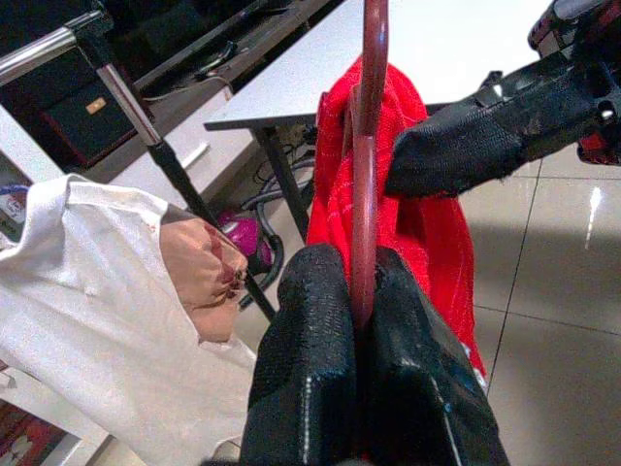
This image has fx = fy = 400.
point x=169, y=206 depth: 42.4 cm
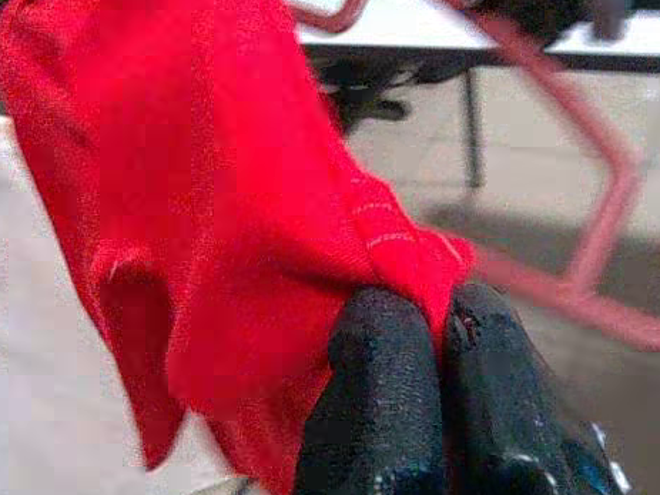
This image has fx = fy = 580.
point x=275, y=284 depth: 9.6 cm
